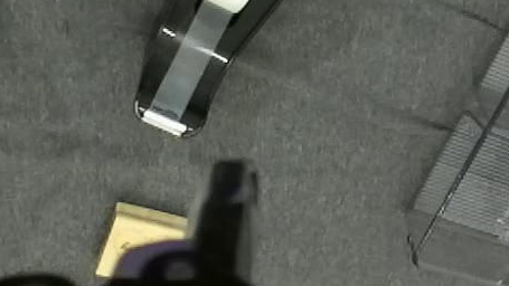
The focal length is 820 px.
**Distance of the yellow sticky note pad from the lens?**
The estimated depth of the yellow sticky note pad from the camera is 573mm.

